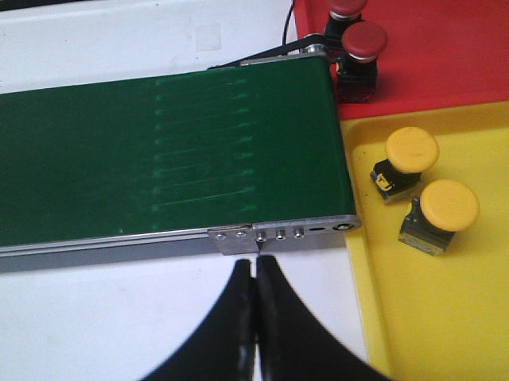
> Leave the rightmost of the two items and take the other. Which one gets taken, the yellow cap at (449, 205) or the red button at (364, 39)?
The red button
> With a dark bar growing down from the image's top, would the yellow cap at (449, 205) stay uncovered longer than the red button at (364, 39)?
Yes
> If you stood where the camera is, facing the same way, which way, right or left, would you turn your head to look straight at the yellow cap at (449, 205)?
Right
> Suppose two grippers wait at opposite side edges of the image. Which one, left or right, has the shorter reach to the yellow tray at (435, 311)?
Right
